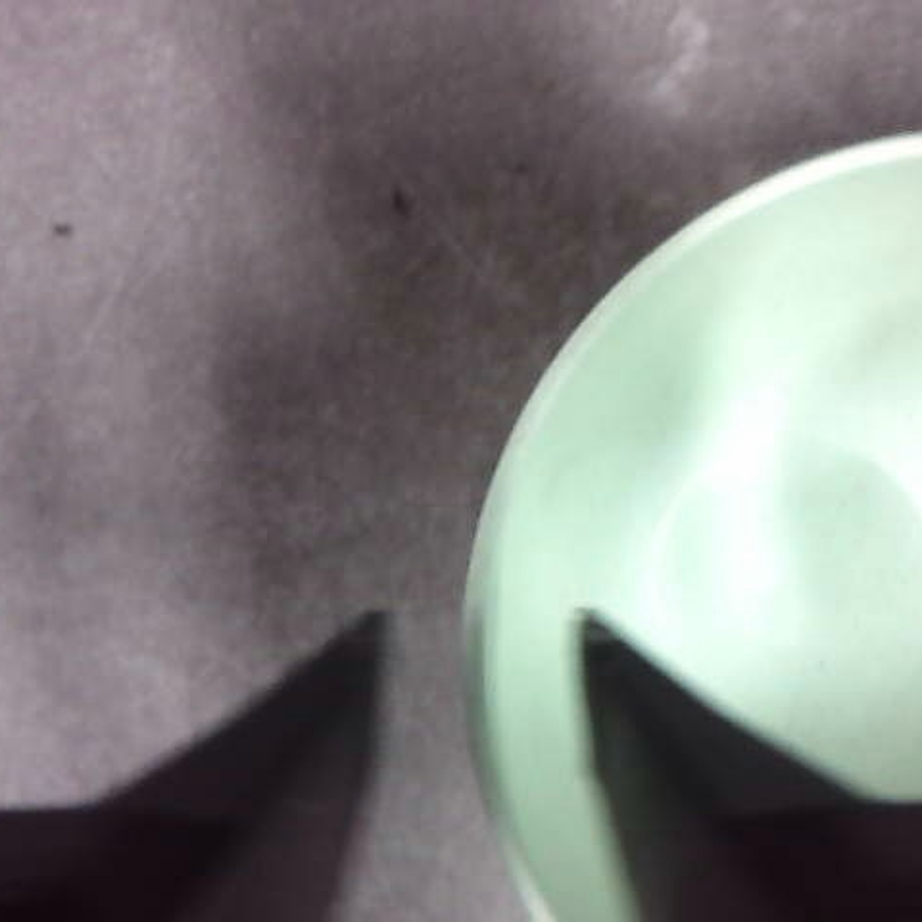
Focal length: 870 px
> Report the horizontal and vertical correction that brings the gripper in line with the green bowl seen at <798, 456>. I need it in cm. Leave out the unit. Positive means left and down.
(-6.8, -0.7)
